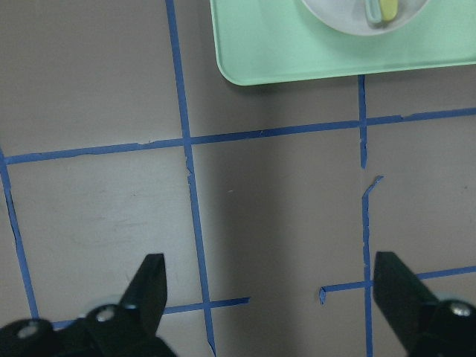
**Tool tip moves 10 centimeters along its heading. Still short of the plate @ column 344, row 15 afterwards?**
Yep.

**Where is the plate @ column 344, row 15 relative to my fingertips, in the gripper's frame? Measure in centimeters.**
You'd move 10.8 centimeters to the right, 18.1 centimeters up and 32.6 centimeters forward.

